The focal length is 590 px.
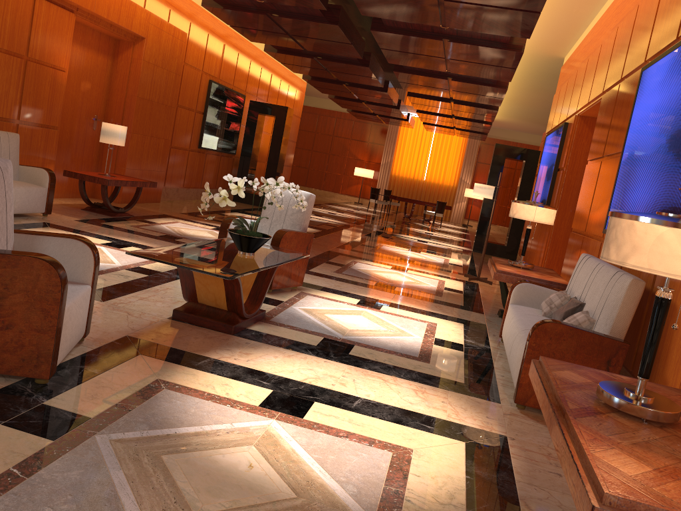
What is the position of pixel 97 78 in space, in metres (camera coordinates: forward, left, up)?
(9.39, 3.87, 2.45)

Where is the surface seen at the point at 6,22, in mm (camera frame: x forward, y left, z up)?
(6963, 3941, 2476)

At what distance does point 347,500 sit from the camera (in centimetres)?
226

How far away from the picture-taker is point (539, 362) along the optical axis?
8.39 ft

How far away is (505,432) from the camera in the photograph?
10.6ft

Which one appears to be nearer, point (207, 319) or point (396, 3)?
point (207, 319)

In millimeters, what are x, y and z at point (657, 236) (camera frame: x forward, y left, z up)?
(1846, -993, -14)

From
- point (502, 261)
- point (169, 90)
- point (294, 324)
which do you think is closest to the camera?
point (294, 324)

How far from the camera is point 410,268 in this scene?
883cm

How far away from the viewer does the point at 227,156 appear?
1419 cm

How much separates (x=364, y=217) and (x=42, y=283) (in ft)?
49.5

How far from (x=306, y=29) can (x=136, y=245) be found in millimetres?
4574

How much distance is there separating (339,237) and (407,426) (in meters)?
8.07

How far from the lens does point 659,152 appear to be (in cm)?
413

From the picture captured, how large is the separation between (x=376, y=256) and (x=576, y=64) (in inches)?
176

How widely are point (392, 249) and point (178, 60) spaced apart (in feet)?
17.0

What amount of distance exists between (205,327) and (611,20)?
633cm

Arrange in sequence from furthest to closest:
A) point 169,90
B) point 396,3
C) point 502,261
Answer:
point 169,90
point 396,3
point 502,261

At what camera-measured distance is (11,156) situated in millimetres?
6991

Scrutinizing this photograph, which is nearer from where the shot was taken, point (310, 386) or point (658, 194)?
point (310, 386)

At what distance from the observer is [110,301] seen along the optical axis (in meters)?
4.24

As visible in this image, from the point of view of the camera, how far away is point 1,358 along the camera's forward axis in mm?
2646

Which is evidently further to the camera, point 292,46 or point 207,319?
point 292,46
